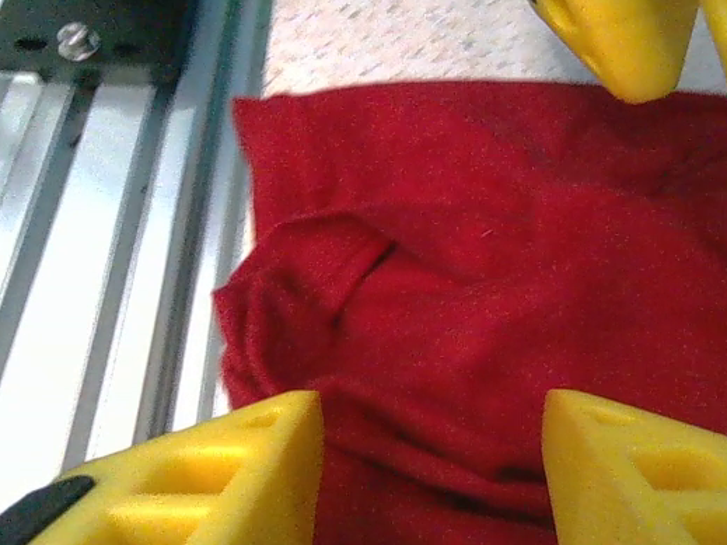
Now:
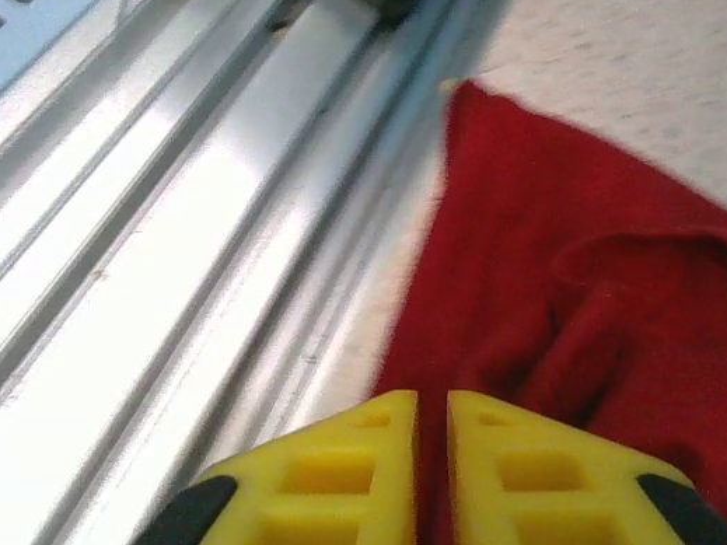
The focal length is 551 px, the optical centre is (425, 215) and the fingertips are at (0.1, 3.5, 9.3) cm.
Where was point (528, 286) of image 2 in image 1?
[363, 243]
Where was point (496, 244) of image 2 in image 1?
[322, 218]
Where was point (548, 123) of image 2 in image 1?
[318, 98]
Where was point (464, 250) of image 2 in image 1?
[294, 237]
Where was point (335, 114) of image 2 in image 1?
[149, 185]
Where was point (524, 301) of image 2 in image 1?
[361, 259]
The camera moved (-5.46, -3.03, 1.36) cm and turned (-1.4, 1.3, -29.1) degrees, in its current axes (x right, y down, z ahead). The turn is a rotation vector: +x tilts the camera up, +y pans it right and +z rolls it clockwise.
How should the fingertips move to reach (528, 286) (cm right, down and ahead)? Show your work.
Match in image 1: (363, 243)
Lens distortion: small
Corrected for the turn = (363, 243) rotated by (1.4, -1.3, 29.1) degrees = (348, 193)
Shift in x = 348 − 528 = -180 px
Pixels from centre = 348 − 425 = -77 px
Depth = (focal length × move right − pixels from centre × move ahead) ÷ shift = (551 × (-5.46) − (-77) × 1.36) ÷ (-180) = (-3008.46 − (-104.72)) ÷ (-180) = -2903.74 ÷ (-180) = 16.1 cm
Right of the camera = (x − centre x) × depth ÷ focal length = (528 − 425) × 16.1 ÷ 551 = 3.0 cm
Down from the camera = (y − centre y) × depth ÷ focal length = (286 − 215) × 16.1 ÷ 551 = 2.1 cm
Offset = (right, down, depth) − fingertips = (3.0, 2.1, 16.1) − (0.1, 3.5, 9.3) = (2.9, -1.4, 6.8) cm
Is that point where the fingertips would close? no
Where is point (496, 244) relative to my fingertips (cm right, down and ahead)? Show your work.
Match in image 1: (322, 218)
Lens distortion: small
Corrected for the turn = (322, 218) rotated by (1.4, -1.3, 29.1) degrees = (324, 151)
Shift in x = 324 − 496 = -172 px
Pixels from centre = 324 − 425 = -101 px
Depth = (focal length × move right − pixels from centre × move ahead) ÷ shift = (551 × (-5.46) − (-101) × 1.36) ÷ (-172) = (-3008.46 − (-137.36)) ÷ (-172) = -2871.1 ÷ (-172) = 16.7 cm
Right of the camera = (x − centre x) × depth ÷ focal length = (496 − 425) × 16.7 ÷ 551 = 2.2 cm
Down from the camera = (y − centre y) × depth ÷ focal length = (244 − 215) × 16.7 ÷ 551 = 0.9 cm
Offset = (right, down, depth) − fingertips = (2.2, 0.9, 16.7) − (0.1, 3.5, 9.3) = (2.1, -2.6, 7.4) cm
Is that point where the fingertips would close? no
